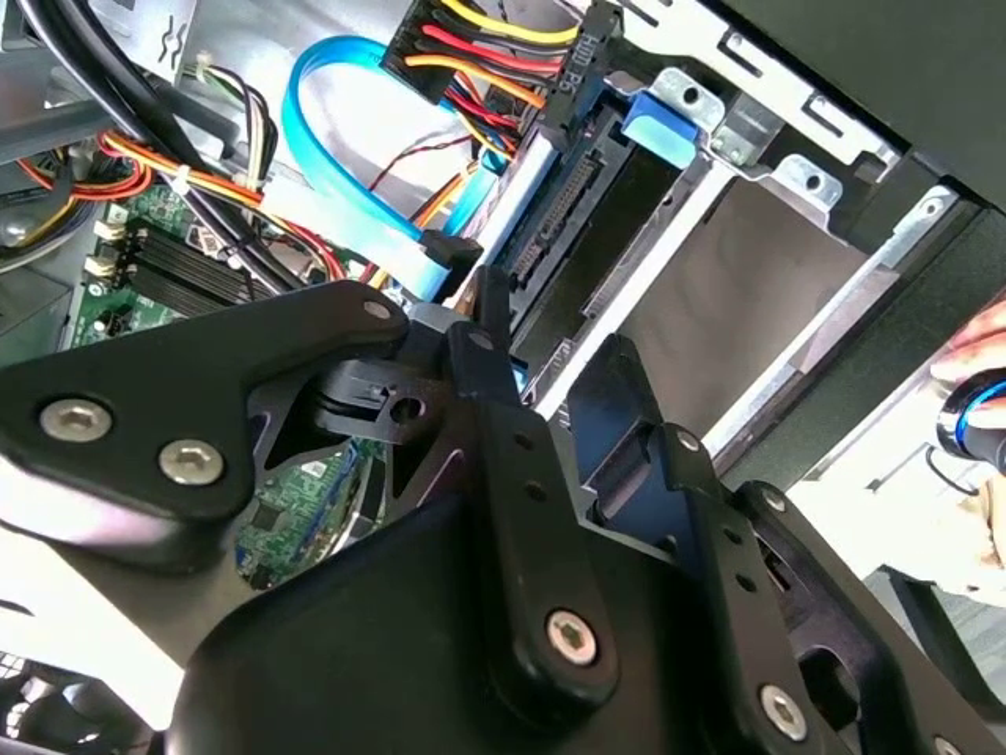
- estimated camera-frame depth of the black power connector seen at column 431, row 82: 0.143 metres
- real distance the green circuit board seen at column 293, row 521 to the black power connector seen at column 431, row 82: 0.323 metres
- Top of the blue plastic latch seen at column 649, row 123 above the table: 0.165 metres
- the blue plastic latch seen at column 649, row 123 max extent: 0.017 metres
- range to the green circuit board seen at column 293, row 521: 0.397 metres
